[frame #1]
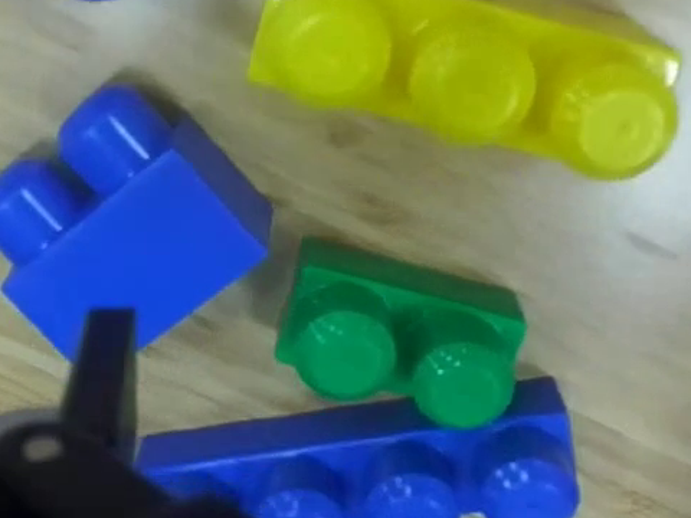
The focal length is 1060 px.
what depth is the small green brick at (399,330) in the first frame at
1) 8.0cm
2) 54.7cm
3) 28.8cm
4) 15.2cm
3
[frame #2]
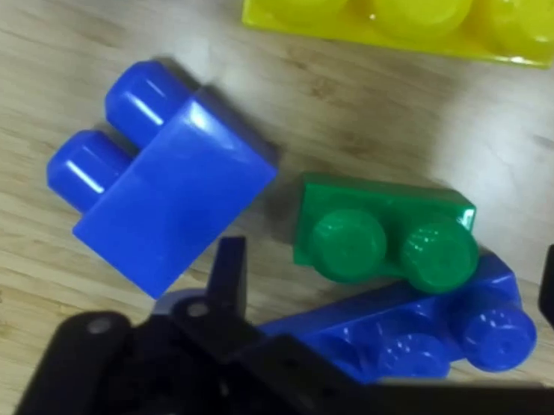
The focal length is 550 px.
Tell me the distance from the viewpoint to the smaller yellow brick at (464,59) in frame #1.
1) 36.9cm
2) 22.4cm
2
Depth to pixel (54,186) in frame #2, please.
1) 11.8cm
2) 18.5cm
2
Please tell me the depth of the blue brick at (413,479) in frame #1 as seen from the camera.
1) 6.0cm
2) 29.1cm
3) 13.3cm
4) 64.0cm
2
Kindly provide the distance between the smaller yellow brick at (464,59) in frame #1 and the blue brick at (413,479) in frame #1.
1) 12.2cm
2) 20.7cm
1
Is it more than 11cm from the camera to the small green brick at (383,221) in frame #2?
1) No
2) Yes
2
